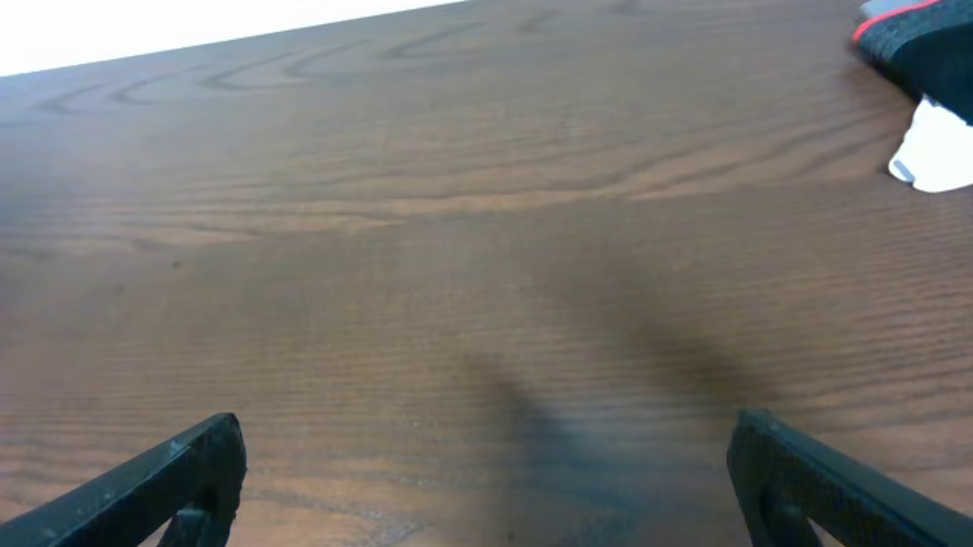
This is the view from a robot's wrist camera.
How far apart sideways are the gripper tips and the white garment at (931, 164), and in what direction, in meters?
0.251 m right
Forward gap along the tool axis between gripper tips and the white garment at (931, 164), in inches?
roughly 8.1 in
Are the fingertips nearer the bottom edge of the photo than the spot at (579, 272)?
yes
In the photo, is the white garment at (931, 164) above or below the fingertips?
above
